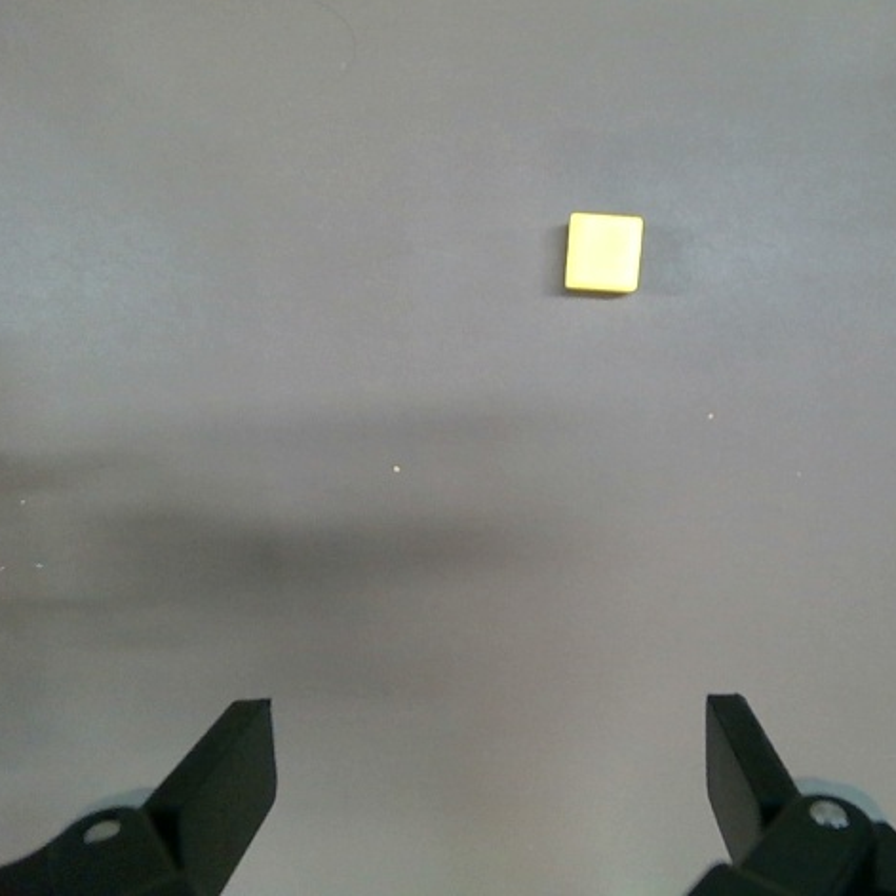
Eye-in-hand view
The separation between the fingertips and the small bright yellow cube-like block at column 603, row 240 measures 391 mm.
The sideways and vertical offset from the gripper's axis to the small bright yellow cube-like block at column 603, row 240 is 58 mm right and 156 mm up.
